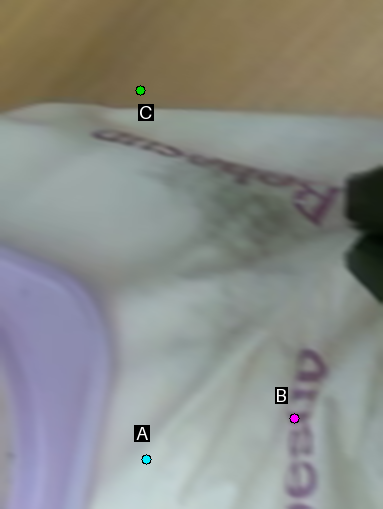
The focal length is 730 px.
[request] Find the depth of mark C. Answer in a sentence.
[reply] It's about 0.218 metres away.
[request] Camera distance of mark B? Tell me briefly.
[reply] Somewhere near 0.124 metres.
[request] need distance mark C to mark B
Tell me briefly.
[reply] Just about 0.126 metres.
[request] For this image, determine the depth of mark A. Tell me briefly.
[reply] 0.118 metres.
